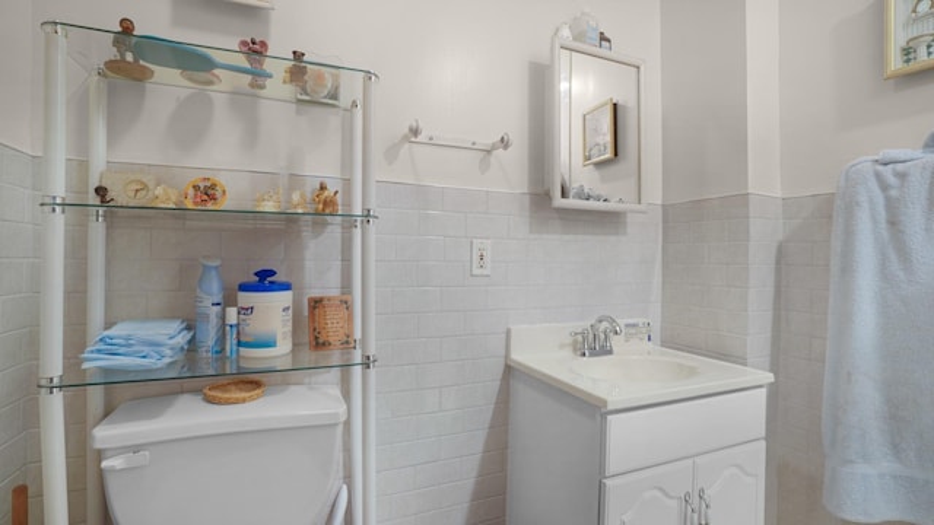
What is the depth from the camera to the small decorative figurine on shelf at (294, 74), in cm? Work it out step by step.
Opposite edges: (301, 50), (298, 92)
Physical size across the line of sight ≈ 10.7 cm
Apparent size = √((301 - 298)² + (92 - 50)²) = 42 px
Focal length ≈ 410 px
Depth = focal length · physical size / apparent size = 410 · 10.7 / 42 = 104.5 cm
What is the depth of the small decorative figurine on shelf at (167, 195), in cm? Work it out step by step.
Opposite edges: (152, 197), (180, 197)
Physical size across the line of sight ≈ 6.5 cm
Apparent size = 180 - 152 = 28 px
Depth = focal length · physical size / apparent size = 410 · 6.5 / 28 = 95.2 cm
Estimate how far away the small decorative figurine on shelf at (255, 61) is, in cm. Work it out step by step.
Opposite edges: (253, 37), (253, 89)
Physical size across the line of sight ≈ 12.9 cm
Apparent size = 89 - 37 = 52 px
Depth = focal length · physical size / apparent size = 410 · 12.9 / 52 = 101.7 cm
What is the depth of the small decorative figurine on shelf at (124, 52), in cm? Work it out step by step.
Opposite edges: (128, 17), (128, 79)
Physical size across the line of sight ≈ 14.4 cm
Apparent size = 79 - 17 = 62 px
Depth = focal length · physical size / apparent size = 410 · 14.4 / 62 = 95.2 cm
